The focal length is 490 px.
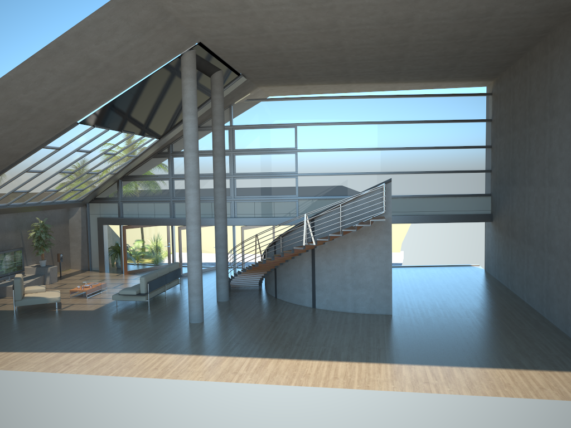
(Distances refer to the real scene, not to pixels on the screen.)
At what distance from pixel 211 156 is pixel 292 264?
6523mm

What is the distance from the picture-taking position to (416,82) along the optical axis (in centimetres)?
1802

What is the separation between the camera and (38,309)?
1447 cm

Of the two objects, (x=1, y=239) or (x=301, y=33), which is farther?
(x=1, y=239)

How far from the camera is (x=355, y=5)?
394 inches

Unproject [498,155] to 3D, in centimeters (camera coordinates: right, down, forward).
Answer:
(744, -203, 1726)

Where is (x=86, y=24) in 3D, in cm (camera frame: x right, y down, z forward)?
(-368, -350, 912)

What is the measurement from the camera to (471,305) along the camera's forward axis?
45.9 feet

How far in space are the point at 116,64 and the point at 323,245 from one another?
6941mm

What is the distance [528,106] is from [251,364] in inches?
413

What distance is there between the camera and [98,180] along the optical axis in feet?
61.3

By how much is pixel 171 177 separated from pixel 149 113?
4.69 metres

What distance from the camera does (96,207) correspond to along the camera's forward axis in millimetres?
20713

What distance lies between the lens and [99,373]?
9.47 m

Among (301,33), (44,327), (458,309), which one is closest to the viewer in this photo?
(301,33)

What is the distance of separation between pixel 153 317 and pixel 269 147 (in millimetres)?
8004

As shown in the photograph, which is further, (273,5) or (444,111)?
(444,111)

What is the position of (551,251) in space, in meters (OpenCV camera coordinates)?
(6.57, 0.91, 12.20)

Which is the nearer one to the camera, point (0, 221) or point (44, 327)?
point (44, 327)

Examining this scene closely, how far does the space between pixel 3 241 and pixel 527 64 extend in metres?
18.0

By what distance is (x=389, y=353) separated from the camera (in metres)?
10.3

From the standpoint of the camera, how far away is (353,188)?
18.5m

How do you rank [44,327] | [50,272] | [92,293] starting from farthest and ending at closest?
1. [50,272]
2. [92,293]
3. [44,327]
